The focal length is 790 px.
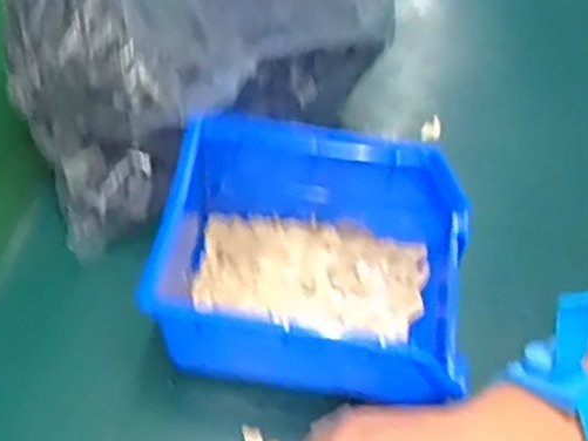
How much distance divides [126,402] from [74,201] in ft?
0.345

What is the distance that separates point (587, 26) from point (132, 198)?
346mm

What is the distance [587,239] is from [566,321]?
0.571ft

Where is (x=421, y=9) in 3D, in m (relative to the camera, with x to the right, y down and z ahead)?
(0.086, -0.142, 0.544)

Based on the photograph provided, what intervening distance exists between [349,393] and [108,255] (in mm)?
144

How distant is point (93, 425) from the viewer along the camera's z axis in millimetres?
382

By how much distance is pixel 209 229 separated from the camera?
0.407 metres

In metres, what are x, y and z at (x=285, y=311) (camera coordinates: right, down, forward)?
(-0.004, 0.044, 0.381)

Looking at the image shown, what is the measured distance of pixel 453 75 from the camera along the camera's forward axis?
1.648 ft

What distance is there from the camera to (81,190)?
0.397 meters

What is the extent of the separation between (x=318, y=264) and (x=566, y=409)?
14.8cm

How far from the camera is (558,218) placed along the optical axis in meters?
0.459

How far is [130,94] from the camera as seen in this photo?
364mm

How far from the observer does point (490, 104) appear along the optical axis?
19.53 inches

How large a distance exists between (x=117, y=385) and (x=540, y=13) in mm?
374

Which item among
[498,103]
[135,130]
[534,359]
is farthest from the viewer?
[498,103]

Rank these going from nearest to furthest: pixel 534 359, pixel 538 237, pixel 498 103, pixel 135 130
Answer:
pixel 534 359, pixel 135 130, pixel 538 237, pixel 498 103

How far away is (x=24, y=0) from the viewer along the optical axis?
0.398 metres

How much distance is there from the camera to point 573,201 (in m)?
0.465

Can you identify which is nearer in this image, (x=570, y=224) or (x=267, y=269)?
(x=267, y=269)

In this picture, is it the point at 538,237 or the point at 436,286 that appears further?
the point at 538,237

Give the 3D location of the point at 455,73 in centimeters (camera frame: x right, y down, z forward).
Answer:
(10.2, -9.2, 50.3)

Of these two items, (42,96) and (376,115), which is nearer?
(42,96)
